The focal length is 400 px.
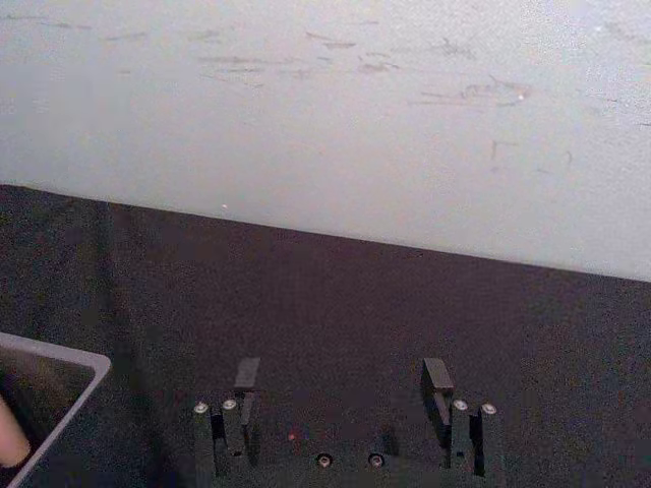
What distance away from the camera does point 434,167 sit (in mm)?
365

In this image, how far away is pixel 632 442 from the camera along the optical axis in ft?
0.807

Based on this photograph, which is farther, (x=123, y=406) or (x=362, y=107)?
(x=362, y=107)

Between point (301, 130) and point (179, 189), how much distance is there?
155 mm

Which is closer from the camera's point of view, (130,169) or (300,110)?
(300,110)

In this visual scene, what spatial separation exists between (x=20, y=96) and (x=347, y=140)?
0.336 meters

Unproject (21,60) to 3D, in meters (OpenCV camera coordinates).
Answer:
(-0.289, -0.176, 0.381)

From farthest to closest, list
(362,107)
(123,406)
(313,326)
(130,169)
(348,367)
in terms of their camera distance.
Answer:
(130,169) > (362,107) > (313,326) > (348,367) > (123,406)

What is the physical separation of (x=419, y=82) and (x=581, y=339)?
0.797 ft

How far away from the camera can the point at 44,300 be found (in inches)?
12.52

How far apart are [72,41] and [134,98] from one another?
6.8 cm

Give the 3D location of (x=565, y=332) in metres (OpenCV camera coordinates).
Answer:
(0.194, 0.071, 0.318)

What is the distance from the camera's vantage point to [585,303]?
350 millimetres

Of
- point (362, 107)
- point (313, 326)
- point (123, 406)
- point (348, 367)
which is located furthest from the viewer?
point (362, 107)

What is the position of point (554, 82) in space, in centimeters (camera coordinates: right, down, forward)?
(18.1, -12.6, 30.9)

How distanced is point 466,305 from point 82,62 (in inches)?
16.25

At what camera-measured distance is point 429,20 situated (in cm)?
30.1

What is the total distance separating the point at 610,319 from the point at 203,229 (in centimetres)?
38.1

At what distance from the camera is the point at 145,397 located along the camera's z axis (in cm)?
25.4

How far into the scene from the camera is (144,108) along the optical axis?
0.385m

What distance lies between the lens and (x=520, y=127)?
33.2 cm

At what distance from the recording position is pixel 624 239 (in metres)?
0.370

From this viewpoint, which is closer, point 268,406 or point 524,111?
point 268,406
